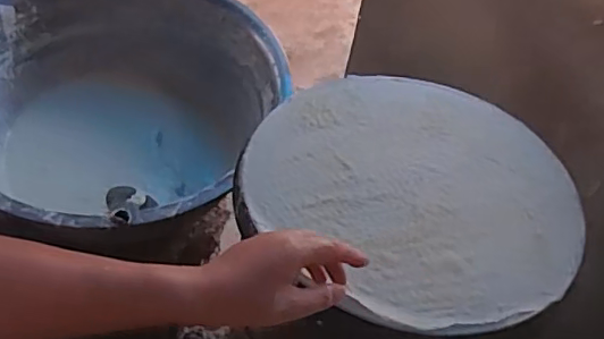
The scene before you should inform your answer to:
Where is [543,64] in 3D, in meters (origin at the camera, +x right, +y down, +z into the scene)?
(0.370, -0.162, 1.035)

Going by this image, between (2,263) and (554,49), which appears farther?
(554,49)

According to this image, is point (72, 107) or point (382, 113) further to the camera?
point (72, 107)

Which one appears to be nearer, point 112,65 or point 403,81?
point 403,81

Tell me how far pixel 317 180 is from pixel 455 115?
0.731 ft

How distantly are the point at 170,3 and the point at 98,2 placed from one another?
138 millimetres

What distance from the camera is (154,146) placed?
3.773ft

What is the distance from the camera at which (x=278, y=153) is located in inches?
29.63

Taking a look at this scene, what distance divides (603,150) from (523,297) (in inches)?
15.49

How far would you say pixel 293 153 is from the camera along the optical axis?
0.752 metres

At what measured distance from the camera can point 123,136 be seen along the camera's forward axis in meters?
1.149

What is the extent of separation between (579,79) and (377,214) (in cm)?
46.3

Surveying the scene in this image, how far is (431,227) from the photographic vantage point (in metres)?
0.697

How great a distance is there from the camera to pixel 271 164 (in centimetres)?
73.9

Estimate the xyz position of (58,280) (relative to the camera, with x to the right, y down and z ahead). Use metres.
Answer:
(-0.178, 0.081, 0.444)

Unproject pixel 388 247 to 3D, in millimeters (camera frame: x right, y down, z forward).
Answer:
(89, 82, 672)

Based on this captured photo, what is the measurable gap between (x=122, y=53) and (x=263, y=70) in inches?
12.96

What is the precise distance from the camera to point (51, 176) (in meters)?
1.083

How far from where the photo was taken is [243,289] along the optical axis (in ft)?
1.522

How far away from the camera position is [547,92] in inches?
40.93

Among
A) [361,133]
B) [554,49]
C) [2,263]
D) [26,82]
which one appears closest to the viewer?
[2,263]

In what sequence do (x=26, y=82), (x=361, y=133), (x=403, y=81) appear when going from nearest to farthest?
(x=361, y=133) < (x=403, y=81) < (x=26, y=82)

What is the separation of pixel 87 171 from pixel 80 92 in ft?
0.577
